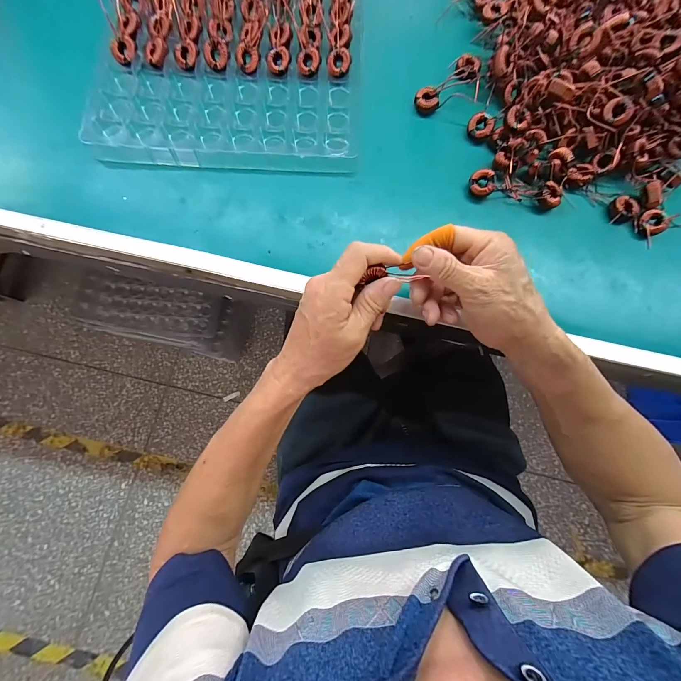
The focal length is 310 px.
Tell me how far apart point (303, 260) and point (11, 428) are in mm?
1182

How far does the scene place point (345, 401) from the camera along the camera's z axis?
421mm

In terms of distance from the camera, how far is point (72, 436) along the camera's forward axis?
3.117 feet

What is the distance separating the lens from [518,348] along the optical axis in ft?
0.860

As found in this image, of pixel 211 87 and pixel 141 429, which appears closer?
pixel 211 87

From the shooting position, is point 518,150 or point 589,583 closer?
point 589,583

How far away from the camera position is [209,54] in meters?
0.346

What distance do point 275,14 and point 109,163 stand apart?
0.813 ft

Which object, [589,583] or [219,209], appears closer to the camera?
[589,583]

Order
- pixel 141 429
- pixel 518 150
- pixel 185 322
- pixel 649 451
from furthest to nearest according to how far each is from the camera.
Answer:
1. pixel 141 429
2. pixel 185 322
3. pixel 518 150
4. pixel 649 451

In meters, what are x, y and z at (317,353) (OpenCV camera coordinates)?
(-0.018, 0.010, 0.241)

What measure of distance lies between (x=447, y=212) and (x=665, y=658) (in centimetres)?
35.3

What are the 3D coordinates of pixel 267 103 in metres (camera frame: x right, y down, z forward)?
(-0.080, -0.261, 0.346)

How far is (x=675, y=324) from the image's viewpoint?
330 mm

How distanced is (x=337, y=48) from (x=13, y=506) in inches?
53.26

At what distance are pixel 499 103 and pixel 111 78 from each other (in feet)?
1.402

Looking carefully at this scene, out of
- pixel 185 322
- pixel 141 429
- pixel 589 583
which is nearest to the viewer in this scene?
pixel 589 583

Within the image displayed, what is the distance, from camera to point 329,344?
23.8 centimetres

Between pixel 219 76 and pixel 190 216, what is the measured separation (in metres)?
0.166

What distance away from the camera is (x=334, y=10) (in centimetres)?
35.9

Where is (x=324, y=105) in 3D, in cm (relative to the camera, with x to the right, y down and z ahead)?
(-1.8, -25.9, 34.7)

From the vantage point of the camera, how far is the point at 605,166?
1.107 ft

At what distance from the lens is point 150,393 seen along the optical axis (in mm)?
988
